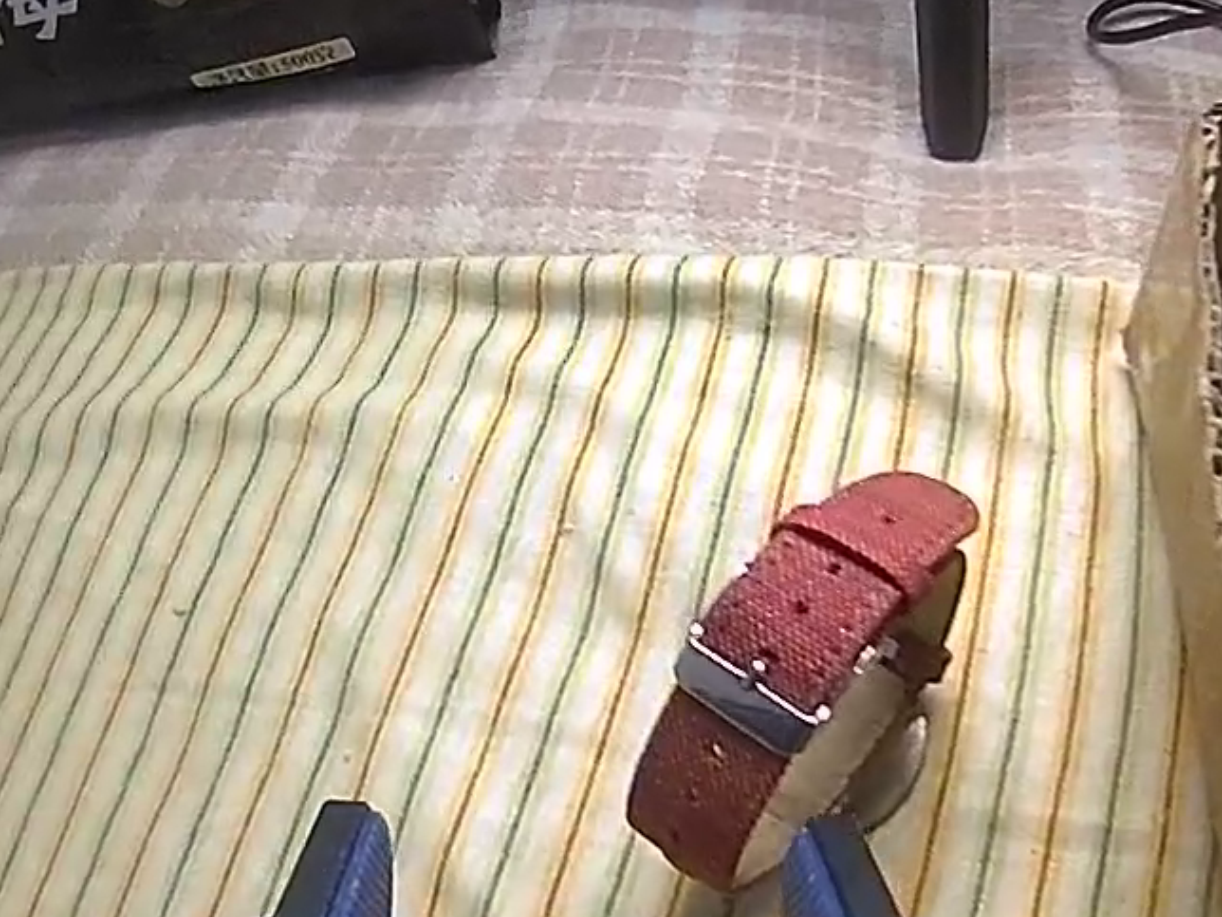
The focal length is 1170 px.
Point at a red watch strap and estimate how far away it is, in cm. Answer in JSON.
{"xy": [852, 572], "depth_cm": 13.9}
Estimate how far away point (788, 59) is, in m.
0.269
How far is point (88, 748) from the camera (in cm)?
20.4
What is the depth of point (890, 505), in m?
0.151
